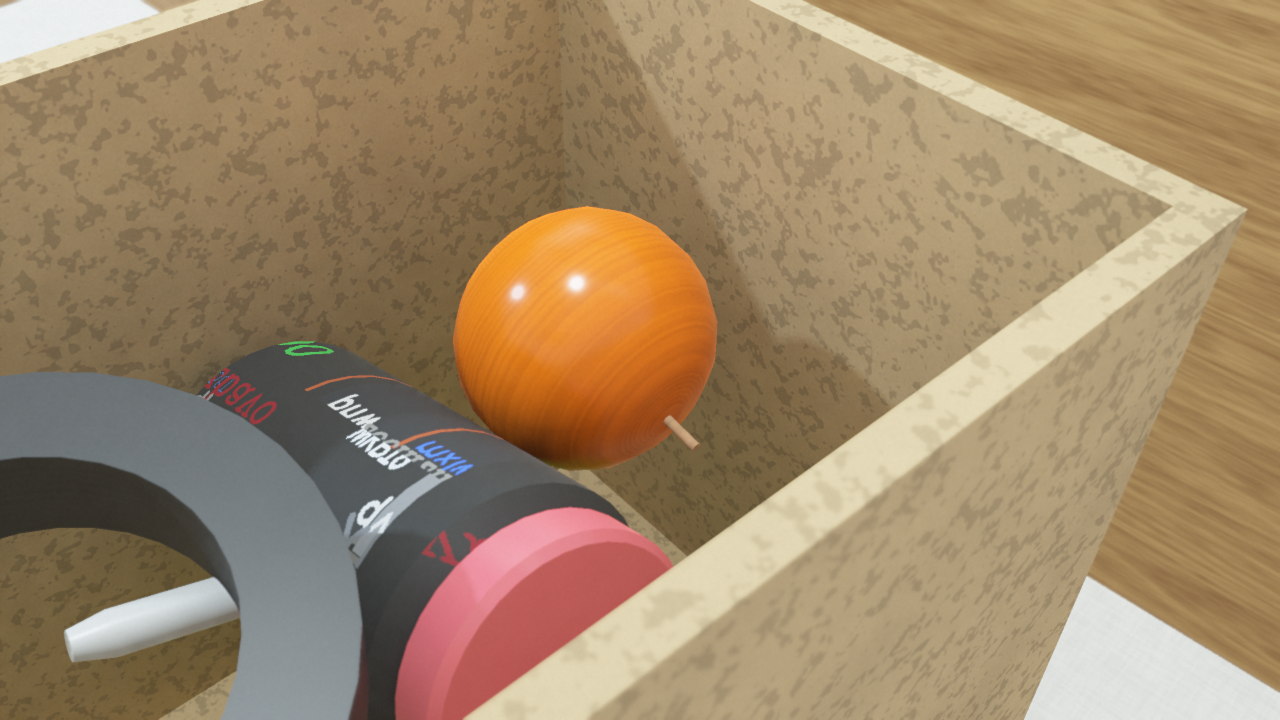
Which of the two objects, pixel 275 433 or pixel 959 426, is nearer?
pixel 959 426

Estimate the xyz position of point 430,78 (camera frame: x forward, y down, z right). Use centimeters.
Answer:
(31.6, -7.5, -5.6)

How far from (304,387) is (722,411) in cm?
13.2

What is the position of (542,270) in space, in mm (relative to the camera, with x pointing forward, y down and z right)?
(266, -20, -22)

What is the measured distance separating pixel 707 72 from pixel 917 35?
451 mm

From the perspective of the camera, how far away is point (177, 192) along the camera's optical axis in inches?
11.14

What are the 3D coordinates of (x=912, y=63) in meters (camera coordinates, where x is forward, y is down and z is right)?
(0.253, -0.064, 0.059)

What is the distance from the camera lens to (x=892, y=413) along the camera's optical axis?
0.175 meters

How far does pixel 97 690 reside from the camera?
35.2 cm

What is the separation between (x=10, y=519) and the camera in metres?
0.219

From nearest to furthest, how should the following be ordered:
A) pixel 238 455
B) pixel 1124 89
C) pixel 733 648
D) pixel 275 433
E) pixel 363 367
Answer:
1. pixel 733 648
2. pixel 238 455
3. pixel 275 433
4. pixel 363 367
5. pixel 1124 89

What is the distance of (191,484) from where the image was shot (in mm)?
207

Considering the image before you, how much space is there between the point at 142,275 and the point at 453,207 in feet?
0.302

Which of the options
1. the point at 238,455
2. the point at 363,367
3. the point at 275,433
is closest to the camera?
the point at 238,455

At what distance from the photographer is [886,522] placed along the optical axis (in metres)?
0.172

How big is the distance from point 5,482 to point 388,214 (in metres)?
0.143

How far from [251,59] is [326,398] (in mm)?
82

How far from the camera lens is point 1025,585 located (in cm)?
25.1

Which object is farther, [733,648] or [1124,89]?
[1124,89]

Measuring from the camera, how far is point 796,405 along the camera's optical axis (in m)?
0.333

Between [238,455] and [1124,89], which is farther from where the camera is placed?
[1124,89]

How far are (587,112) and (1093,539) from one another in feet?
0.596

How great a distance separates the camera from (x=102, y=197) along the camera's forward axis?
0.888ft
